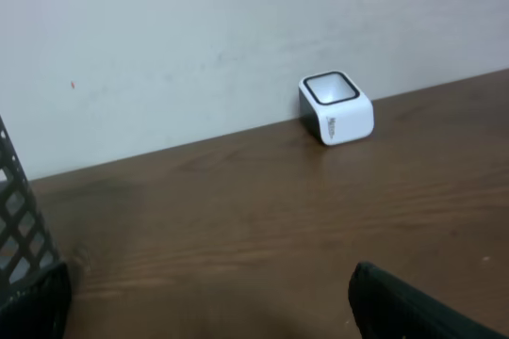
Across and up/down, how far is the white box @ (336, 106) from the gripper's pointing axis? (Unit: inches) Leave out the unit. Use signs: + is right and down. 7.7, 1.9
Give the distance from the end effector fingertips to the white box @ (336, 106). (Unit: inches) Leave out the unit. 17.7
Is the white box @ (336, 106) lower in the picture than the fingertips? no
